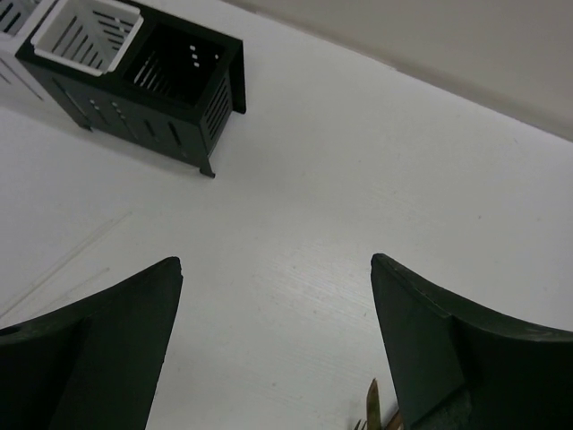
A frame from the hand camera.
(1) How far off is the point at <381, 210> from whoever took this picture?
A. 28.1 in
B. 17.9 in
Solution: B
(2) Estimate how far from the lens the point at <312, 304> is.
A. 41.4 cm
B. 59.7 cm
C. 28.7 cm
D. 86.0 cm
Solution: A
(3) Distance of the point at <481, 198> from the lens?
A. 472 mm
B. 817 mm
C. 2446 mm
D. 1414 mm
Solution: A
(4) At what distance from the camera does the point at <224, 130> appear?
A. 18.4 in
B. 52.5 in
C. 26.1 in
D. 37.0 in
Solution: A
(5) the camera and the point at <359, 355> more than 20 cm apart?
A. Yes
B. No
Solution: A
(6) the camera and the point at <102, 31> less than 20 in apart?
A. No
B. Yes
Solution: B
